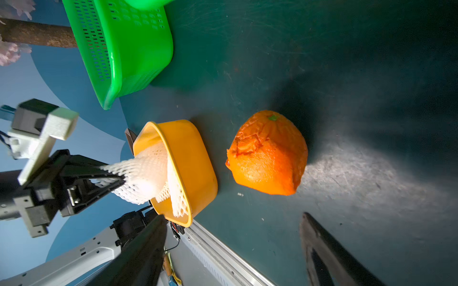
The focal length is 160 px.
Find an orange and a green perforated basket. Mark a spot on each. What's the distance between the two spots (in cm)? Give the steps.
Orange: pixel (268, 153), depth: about 11.3 cm
Green perforated basket: pixel (123, 37), depth: about 18.7 cm
Gap across the image: about 19.1 cm
Depth gap = 18.7 - 11.3 = 7.4 cm
Total distance = sqrt(gap across the image^2 + depth gap^2) = sqrt(19.1^2 + 7.4^2) = 20.5 cm
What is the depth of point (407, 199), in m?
0.11
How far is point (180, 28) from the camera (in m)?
0.24
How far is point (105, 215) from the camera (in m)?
0.69
